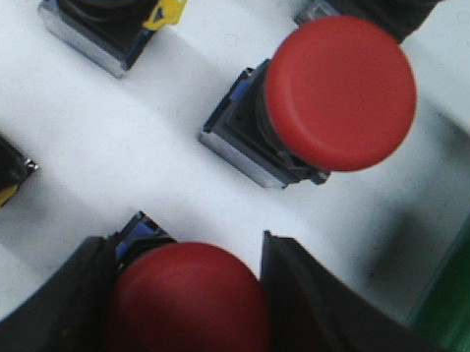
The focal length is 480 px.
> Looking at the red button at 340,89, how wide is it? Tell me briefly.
Width-wise, the red button at 340,89 comes in at 3.7 centimetres.
